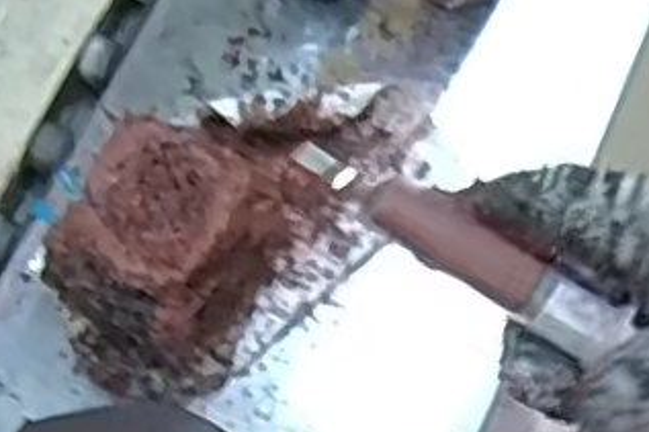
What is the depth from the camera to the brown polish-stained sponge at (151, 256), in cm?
49.8
